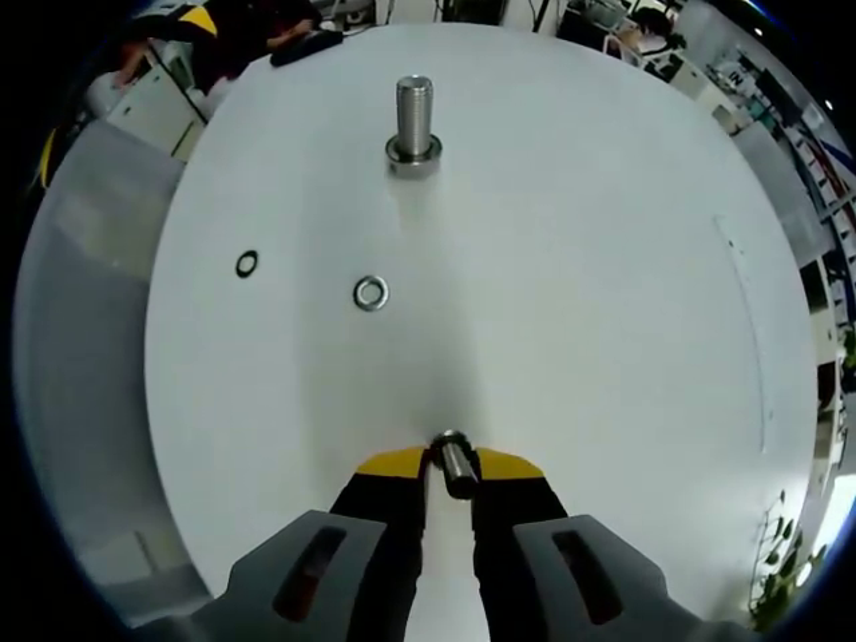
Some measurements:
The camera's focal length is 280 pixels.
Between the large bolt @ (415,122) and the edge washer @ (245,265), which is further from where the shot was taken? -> edge washer
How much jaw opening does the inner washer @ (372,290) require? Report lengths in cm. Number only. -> 1.9
